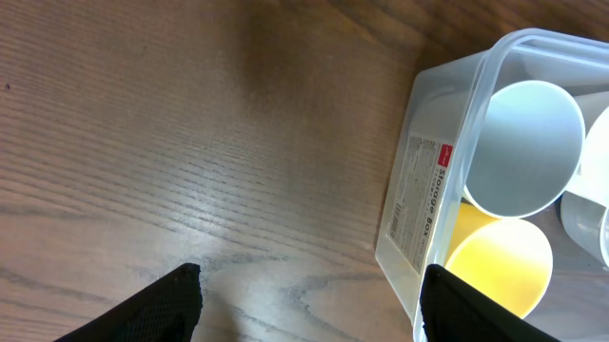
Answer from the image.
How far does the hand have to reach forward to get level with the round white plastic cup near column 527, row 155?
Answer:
11.4 cm
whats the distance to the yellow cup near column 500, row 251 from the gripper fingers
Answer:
16.6 cm
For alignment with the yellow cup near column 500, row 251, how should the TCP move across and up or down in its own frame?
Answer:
right: 12.7 cm / down: 6.3 cm
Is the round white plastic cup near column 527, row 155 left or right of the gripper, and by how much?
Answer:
right: 14.5 cm
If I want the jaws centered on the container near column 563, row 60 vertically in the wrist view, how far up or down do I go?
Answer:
up: 5.4 cm
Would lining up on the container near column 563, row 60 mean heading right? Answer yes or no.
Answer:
yes
